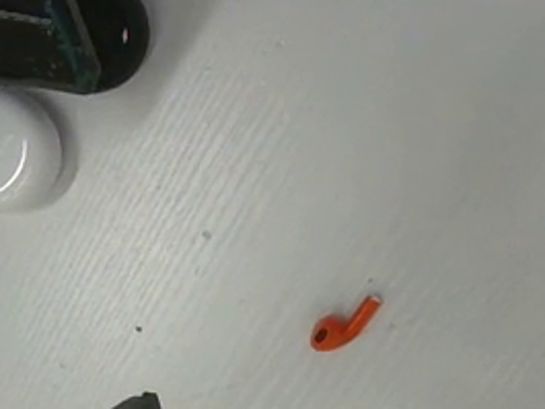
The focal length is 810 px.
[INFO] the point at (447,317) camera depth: 12.5 inches
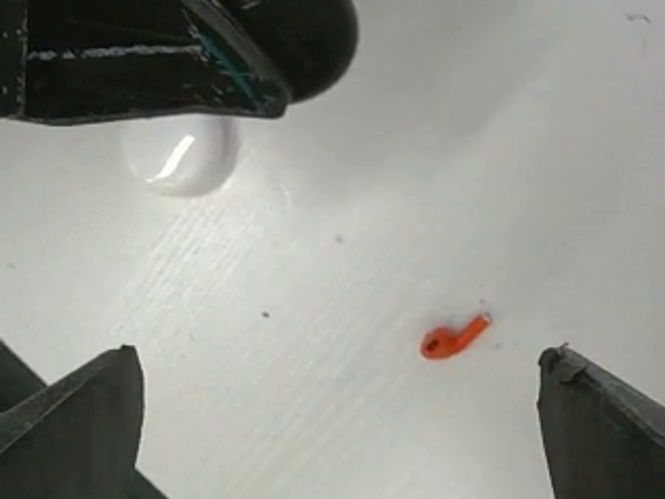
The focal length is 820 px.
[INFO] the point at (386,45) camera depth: 14.5 inches
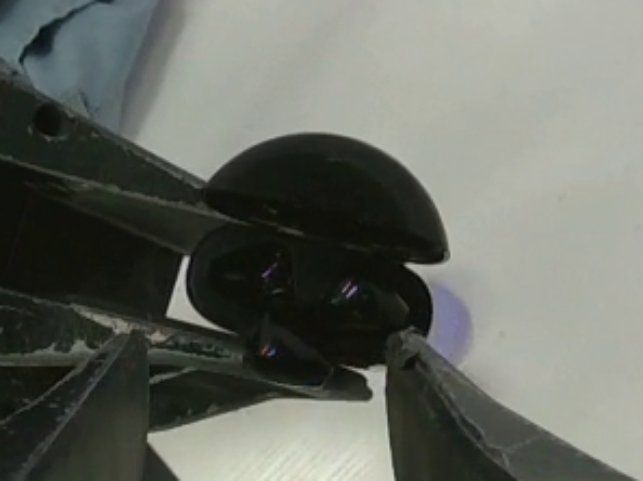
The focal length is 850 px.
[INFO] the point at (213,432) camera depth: 19.5 inches
